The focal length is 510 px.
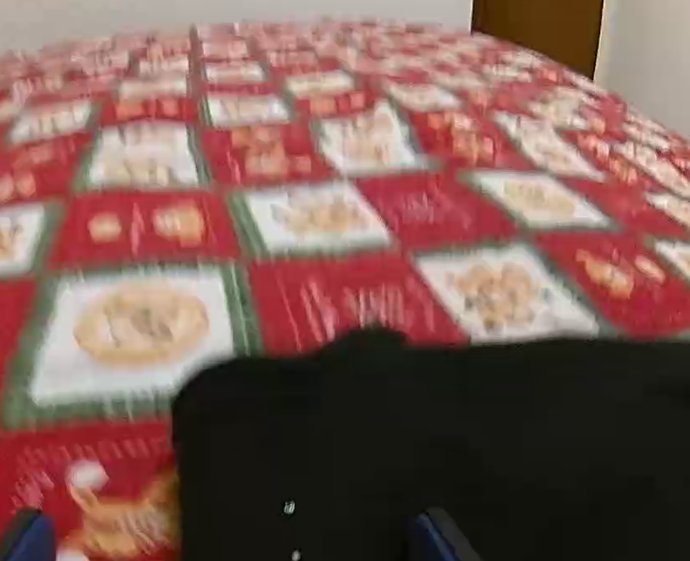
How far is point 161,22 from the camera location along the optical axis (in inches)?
68.45

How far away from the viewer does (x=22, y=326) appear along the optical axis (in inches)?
6.97

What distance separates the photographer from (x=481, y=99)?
56.1 centimetres

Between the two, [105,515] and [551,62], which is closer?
[105,515]

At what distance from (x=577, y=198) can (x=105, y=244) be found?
324mm

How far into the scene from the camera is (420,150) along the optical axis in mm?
402

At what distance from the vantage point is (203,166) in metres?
0.344

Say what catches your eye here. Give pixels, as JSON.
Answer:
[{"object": "black pants", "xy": [534, 459]}]

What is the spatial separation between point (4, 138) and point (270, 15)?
1.799m

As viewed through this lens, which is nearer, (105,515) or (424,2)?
(105,515)

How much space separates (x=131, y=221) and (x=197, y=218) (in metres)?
0.036

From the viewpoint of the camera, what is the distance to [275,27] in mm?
1149

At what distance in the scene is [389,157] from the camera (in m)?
0.386

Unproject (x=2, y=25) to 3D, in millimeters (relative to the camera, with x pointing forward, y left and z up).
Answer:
(1445, 1192, 1061)

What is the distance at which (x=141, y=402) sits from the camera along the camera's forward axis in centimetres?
15.2

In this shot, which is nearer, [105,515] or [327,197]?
[105,515]

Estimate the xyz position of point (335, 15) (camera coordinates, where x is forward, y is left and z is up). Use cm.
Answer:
(202.4, -2.2, 116.6)

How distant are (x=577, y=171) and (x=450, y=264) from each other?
0.241 metres
